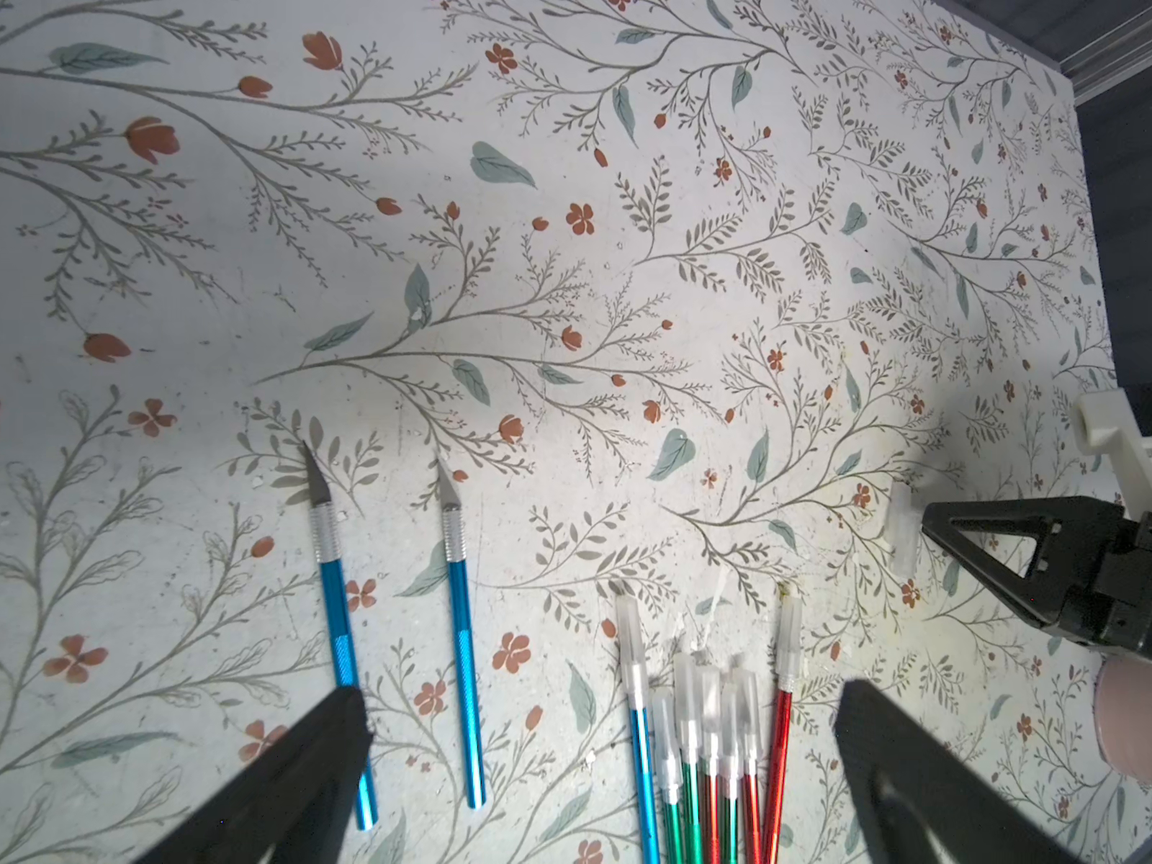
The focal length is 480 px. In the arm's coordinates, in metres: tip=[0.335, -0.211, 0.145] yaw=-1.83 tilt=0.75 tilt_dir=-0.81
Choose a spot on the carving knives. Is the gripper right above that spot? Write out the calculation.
Carving knives: pixel (465, 658)
Spot straight below the gripper: (470, 603)
Error right in the picture ≈ -0.001 m
Error up in the picture ≈ -0.020 m
Picture right, in the arm's axes = (cos(yaw), sin(yaw)) = (cos(-1.83), sin(-1.83)) = (-0.256, -0.967)
Picture up, in the arm's axes = (-sin(yaw), cos(yaw)) = (0.967, -0.256)
Move = error right × picture right + error up × picture up = -0.001 × (-0.256, -0.967) + (-0.020) × (0.967, -0.256) = (-0.019, 0.006) m
Target = tip + move = (0.335, -0.211) + (-0.019, 0.006) = (0.316, -0.205) m
Length of the move = √((-0.019)² + 0.006²) = 0.01992 m
Lined up (within 0.02 m)? 0.01992 < 0.02, so yes
